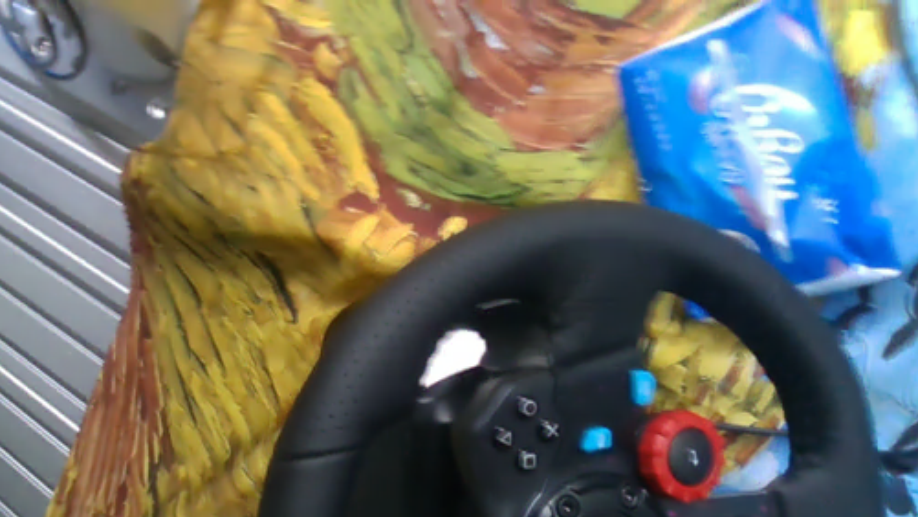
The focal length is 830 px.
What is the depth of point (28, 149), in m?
0.729
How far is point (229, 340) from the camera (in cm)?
61.8
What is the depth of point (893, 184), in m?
0.425
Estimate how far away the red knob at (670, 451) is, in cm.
35.7
